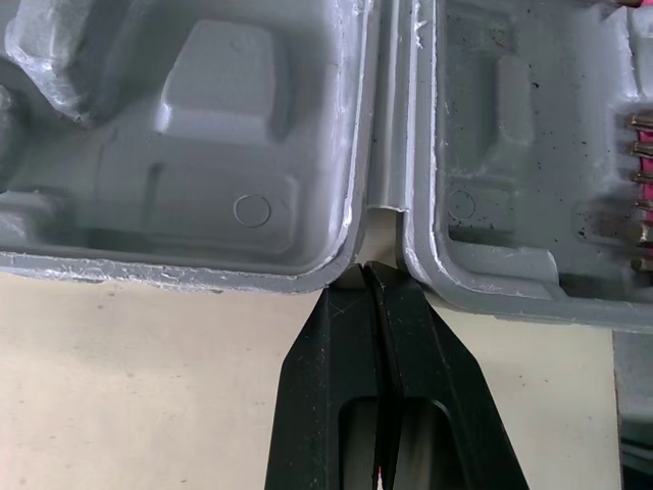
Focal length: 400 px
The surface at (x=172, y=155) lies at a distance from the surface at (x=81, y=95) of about 0.025 m.
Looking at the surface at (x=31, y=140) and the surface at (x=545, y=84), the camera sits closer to the surface at (x=31, y=140).
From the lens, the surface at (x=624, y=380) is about 0.104 m away.
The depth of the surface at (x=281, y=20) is 0.112 m.
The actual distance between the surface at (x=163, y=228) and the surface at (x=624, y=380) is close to 0.124 m.
